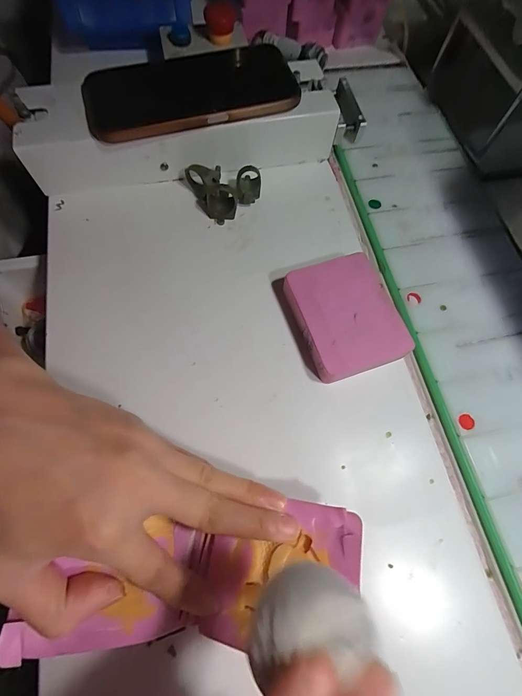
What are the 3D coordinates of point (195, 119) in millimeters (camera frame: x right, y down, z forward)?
(-49, -170, 247)

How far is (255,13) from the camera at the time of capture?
355mm

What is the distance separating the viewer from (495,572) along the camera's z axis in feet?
0.660

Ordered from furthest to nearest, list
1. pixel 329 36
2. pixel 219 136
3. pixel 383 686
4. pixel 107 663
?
pixel 329 36, pixel 219 136, pixel 107 663, pixel 383 686

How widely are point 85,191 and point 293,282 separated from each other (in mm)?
201

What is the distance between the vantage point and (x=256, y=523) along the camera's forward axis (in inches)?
6.50

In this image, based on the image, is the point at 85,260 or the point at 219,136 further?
the point at 85,260

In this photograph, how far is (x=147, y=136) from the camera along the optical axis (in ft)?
0.829

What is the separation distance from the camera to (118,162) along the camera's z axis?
275 millimetres

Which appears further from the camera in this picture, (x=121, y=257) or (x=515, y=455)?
(x=121, y=257)

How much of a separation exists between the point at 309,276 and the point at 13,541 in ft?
0.698

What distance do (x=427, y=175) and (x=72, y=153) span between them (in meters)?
0.303

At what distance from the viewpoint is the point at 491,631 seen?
0.190 meters

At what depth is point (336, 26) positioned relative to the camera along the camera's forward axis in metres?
0.369

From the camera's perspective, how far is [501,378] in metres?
0.235

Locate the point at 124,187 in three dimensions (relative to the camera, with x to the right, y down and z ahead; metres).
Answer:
(-0.121, -0.143, 0.296)

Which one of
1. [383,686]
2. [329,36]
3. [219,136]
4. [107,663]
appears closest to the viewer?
[383,686]

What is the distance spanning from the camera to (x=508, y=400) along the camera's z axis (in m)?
0.229

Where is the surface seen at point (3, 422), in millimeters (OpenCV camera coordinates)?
(-103, 30, 133)

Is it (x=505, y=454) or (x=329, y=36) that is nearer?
(x=505, y=454)

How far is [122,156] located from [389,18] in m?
0.345

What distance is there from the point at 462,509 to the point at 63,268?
1.246ft

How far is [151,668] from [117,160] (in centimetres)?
34.4
